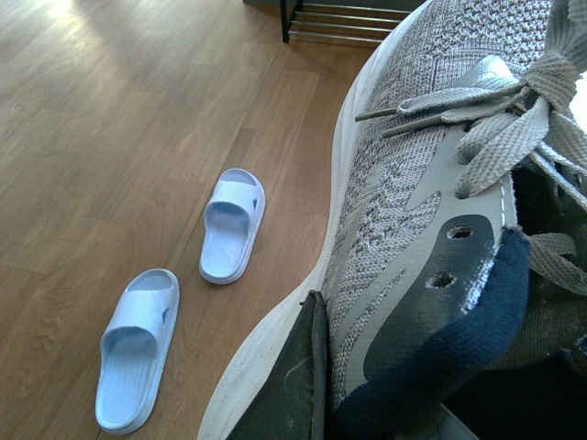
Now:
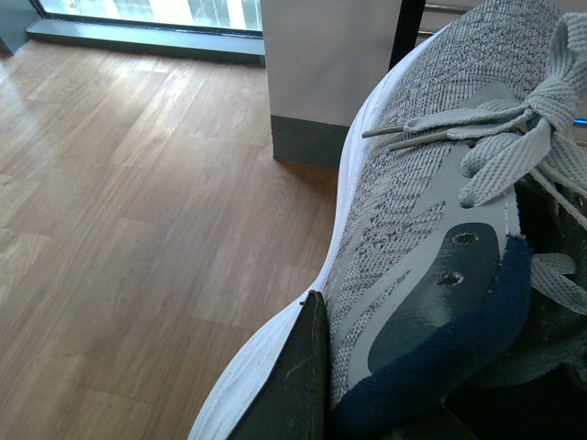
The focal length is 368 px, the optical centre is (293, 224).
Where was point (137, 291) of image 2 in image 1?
hidden
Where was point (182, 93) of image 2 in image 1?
hidden
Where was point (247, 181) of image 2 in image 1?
hidden
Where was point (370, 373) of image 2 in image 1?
on the gripper
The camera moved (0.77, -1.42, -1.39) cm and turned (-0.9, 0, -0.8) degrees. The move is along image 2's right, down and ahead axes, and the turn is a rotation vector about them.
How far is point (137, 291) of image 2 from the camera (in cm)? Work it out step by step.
Same point in image 1: hidden, so can't triangulate
Depth by eye ≈ 71.4 cm
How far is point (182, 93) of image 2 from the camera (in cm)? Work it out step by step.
Same point in image 1: hidden, so can't triangulate
Depth by eye ≈ 110.1 cm
